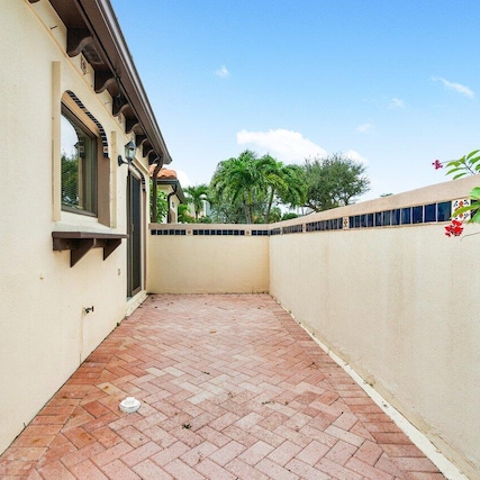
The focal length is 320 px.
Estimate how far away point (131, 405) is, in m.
2.92
